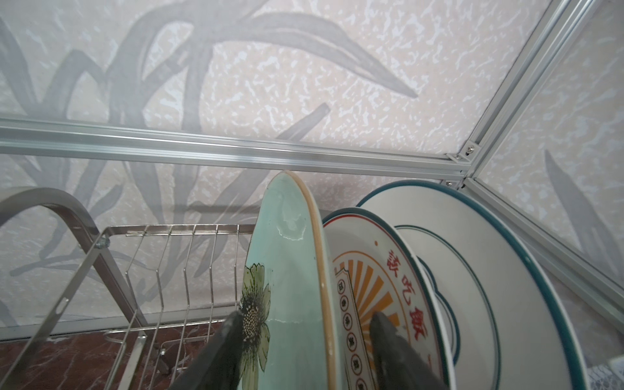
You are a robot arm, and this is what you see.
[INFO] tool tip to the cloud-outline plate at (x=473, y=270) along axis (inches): 1.6
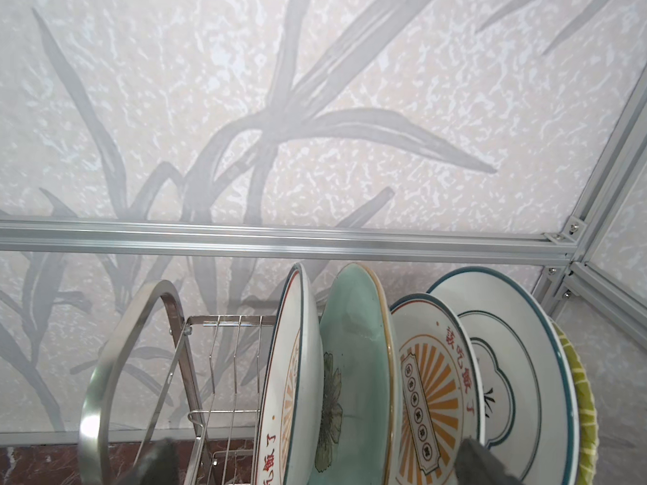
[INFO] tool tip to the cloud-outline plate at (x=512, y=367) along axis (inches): 4.7
